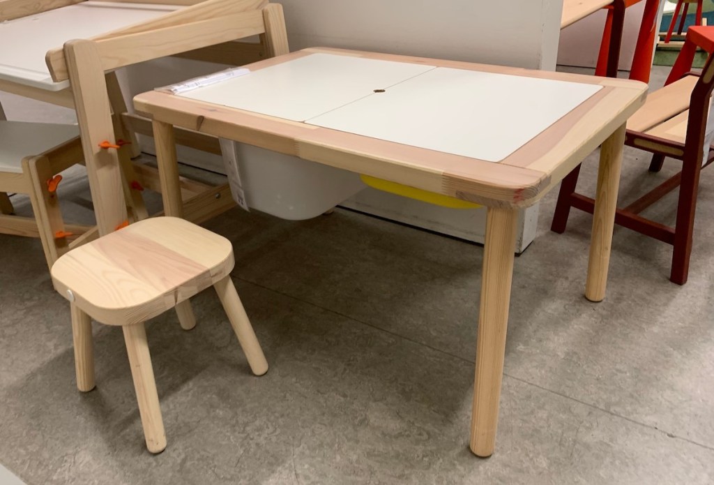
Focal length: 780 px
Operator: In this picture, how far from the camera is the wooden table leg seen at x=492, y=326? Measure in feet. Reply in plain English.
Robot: From the viewpoint of this photo, the wooden table leg seen at x=492, y=326 is 4.1 feet away.
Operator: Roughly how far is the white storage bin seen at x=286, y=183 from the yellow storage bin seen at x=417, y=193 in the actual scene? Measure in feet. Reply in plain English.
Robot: The actual distance between the white storage bin seen at x=286, y=183 and the yellow storage bin seen at x=417, y=193 is close to 0.8 feet.
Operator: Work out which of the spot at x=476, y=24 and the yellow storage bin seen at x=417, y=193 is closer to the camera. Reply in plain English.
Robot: Measured from the camera, the closer of the spot at x=476, y=24 and the yellow storage bin seen at x=417, y=193 is the yellow storage bin seen at x=417, y=193.
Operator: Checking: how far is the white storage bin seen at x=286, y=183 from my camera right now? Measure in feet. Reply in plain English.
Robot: The camera sees the white storage bin seen at x=286, y=183 at a depth of 4.9 feet.
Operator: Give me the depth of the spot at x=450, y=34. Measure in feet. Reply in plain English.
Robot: The spot at x=450, y=34 appears at a camera distance of 5.7 feet.
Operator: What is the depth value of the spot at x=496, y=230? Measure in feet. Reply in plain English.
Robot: In this image, the depth of the spot at x=496, y=230 is roughly 3.8 feet.
